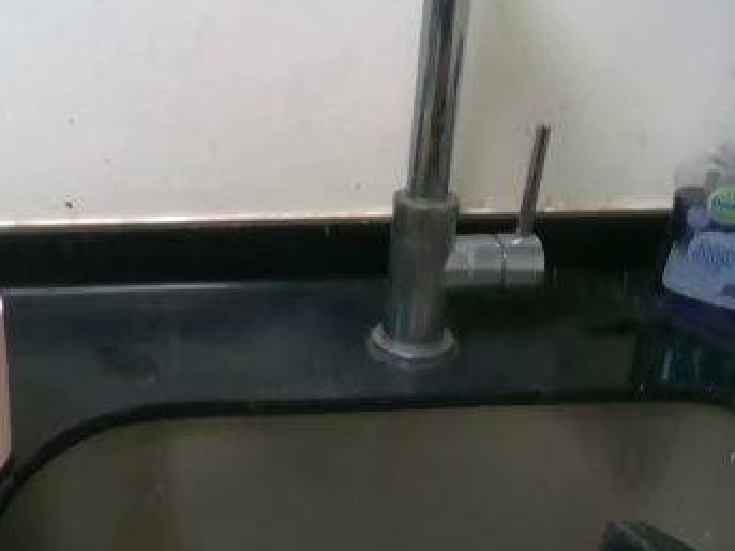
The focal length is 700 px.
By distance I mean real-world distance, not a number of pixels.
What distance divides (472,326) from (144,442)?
0.21m

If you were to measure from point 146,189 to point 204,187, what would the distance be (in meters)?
0.04

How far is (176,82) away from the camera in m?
0.44

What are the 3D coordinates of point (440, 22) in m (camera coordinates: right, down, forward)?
(0.034, -0.124, 0.357)

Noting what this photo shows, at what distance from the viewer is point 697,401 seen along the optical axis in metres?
0.41

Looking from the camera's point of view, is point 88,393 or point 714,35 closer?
point 88,393

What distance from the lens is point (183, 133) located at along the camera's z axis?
45.7cm

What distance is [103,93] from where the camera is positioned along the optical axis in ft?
1.43

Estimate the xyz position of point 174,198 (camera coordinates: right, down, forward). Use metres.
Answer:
(-0.134, -0.054, 0.474)

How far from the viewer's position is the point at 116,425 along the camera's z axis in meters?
0.35

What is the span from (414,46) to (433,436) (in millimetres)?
244

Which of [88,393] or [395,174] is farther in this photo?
[395,174]

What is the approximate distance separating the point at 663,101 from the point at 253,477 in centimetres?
36.6

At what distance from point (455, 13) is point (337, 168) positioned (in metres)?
0.15

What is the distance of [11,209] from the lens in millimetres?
455

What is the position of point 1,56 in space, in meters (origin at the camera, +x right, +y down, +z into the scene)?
(-0.231, -0.139, 0.415)

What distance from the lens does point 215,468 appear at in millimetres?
379

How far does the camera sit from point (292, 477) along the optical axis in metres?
0.39

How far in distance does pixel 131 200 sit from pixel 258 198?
88mm

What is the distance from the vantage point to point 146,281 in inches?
18.78

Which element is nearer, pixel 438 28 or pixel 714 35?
pixel 438 28
